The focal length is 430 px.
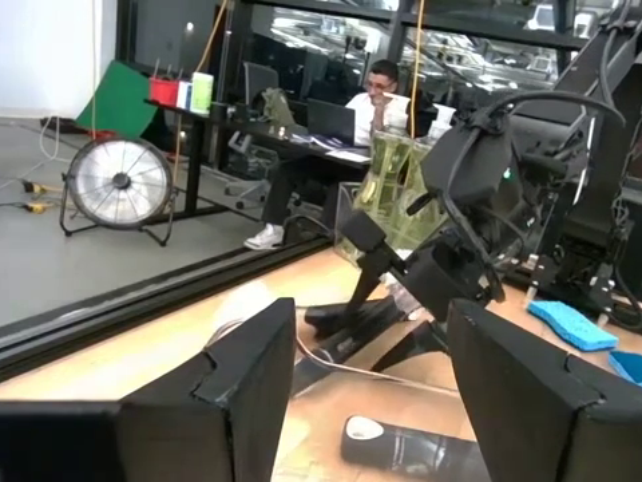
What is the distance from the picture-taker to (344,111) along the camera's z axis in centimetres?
255.8

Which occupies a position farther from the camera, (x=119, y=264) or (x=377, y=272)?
(x=119, y=264)

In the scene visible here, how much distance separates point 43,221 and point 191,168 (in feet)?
3.397

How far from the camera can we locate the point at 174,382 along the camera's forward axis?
0.216ft

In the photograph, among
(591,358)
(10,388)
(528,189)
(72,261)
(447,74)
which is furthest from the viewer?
(447,74)

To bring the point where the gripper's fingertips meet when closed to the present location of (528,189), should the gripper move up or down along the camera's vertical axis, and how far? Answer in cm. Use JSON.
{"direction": "up", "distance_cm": 6.3}

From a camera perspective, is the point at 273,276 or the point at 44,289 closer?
the point at 273,276

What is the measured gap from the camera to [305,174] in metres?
2.700

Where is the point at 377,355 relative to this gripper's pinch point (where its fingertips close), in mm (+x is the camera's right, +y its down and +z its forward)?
(44, 95, 324)

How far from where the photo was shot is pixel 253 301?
1.519ft

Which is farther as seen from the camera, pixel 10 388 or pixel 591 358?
pixel 591 358

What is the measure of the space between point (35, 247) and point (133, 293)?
2.495m

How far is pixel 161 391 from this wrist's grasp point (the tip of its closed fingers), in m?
0.059

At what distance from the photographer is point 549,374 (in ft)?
0.215

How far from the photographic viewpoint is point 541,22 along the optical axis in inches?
120.98

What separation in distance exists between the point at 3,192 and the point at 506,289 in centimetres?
354.8

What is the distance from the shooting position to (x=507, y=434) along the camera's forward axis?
0.075 meters

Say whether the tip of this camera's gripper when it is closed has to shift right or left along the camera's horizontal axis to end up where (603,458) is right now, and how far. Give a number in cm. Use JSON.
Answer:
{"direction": "right", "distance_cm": 2.1}

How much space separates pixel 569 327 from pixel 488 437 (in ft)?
1.918

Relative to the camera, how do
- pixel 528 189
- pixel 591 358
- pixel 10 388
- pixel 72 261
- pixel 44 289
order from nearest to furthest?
pixel 10 388 < pixel 528 189 < pixel 591 358 < pixel 44 289 < pixel 72 261

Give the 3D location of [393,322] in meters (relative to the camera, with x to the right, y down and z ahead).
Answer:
(0.075, 0.082, 0.438)

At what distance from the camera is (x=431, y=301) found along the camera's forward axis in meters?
0.349

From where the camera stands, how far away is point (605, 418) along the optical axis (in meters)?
0.052

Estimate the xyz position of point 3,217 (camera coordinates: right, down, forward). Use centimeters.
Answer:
(-197.5, -14.5, 273.3)

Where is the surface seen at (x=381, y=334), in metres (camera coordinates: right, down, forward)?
(0.067, 0.101, 0.468)

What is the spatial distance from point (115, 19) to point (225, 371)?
6.213 meters

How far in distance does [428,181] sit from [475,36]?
3.503 metres
